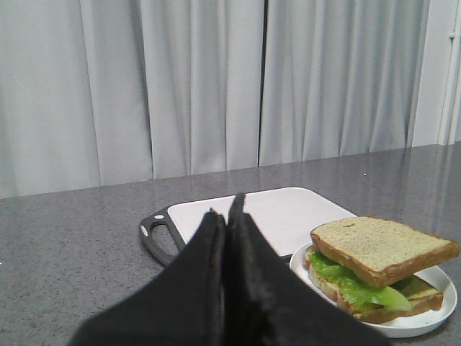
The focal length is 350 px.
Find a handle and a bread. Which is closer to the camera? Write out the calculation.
Handle: pixel (159, 219), depth: about 60.2 cm
Bread: pixel (383, 250), depth: about 38.7 cm
Compare the depths: 38.7 < 60.2
Closer to the camera: bread
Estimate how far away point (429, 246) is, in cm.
38.3
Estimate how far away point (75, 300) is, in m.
0.41
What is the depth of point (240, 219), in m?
0.11
